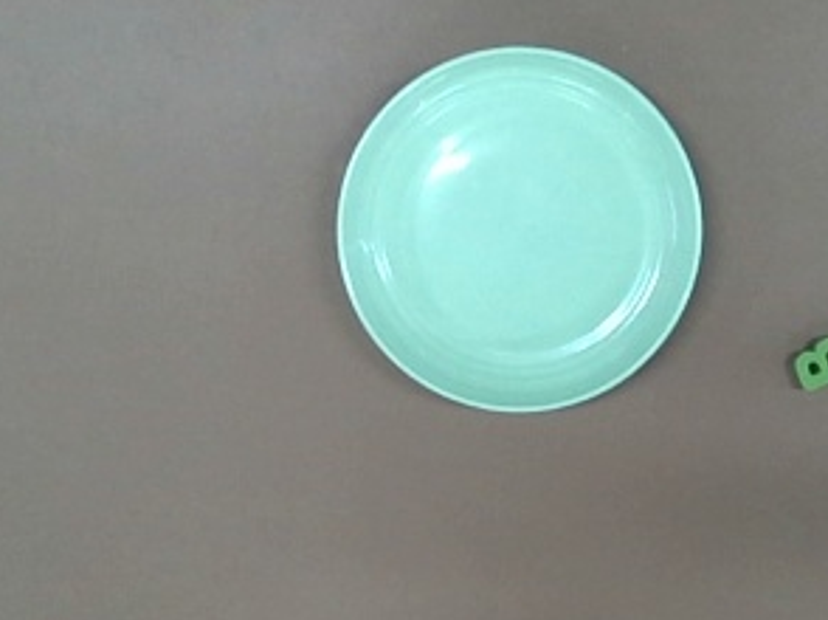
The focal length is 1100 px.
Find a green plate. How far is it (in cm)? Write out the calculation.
Pixel: (522, 198)
Edge pixels: (519, 49), (519, 410)
Span in the image = 410 - 49 = 361 px
Physical span ≈ 19.9 cm
Depth = focal length · physical span / span in the image = 1100 · 19.9 / 361 = 60.6 cm
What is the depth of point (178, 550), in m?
0.662
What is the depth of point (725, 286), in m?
0.623
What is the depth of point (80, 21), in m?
0.620
